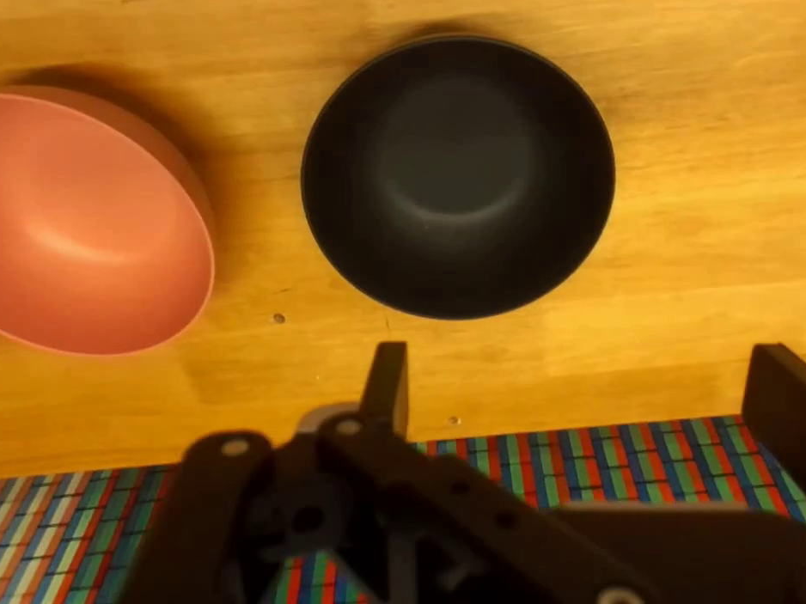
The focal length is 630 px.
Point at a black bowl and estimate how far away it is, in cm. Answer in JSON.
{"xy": [458, 173], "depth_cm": 40.0}
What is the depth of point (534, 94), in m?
0.36
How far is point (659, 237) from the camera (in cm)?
44.4
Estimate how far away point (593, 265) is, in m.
0.46
